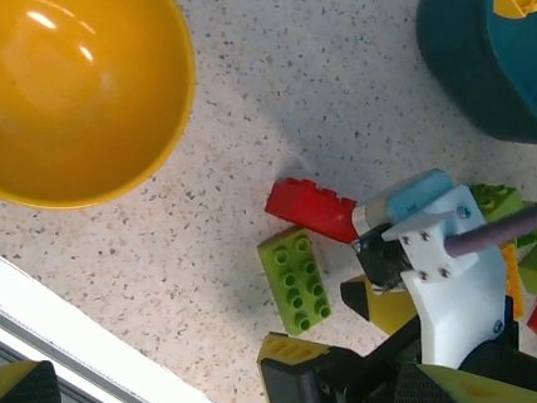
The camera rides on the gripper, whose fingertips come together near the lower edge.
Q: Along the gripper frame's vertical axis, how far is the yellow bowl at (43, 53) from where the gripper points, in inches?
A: up by 1.3 inches
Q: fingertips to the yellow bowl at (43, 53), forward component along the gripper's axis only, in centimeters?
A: 16.9 centimeters
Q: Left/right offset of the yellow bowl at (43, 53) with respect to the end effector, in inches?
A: left by 3.5 inches
